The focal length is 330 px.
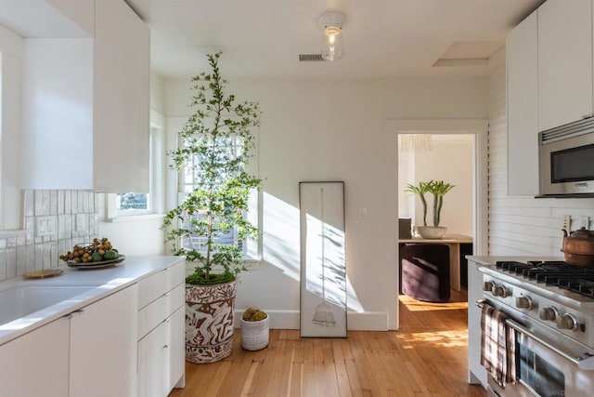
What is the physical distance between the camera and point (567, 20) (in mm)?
1773

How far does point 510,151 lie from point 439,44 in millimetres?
1012

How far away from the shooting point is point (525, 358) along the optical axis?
5.20ft

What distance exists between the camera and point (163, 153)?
3410mm

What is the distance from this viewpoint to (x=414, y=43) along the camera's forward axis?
102 inches

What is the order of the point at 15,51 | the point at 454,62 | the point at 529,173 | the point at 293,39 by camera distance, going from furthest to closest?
1. the point at 454,62
2. the point at 293,39
3. the point at 529,173
4. the point at 15,51

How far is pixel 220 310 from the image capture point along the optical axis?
2656 mm

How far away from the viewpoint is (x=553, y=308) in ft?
4.61

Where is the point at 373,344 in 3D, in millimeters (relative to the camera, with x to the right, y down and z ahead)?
(700, 1331, 2992)

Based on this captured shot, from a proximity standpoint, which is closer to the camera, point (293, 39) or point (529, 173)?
point (529, 173)

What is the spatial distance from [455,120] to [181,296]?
3015 millimetres

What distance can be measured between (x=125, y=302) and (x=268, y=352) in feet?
5.26

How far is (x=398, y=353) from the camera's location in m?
2.80

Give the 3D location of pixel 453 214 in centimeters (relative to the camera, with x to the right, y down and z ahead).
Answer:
(264, 27, 553)

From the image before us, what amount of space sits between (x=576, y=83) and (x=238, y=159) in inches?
89.3

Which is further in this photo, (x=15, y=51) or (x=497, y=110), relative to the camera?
(x=497, y=110)

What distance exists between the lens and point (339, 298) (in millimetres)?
3230

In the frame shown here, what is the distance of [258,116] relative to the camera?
3375 mm

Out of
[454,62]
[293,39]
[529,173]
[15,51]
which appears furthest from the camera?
[454,62]

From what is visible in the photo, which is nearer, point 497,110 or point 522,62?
point 522,62

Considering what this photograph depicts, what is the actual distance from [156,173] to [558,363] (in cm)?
335

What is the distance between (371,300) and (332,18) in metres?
2.57

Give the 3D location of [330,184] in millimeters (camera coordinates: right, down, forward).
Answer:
(344, -141, 3322)
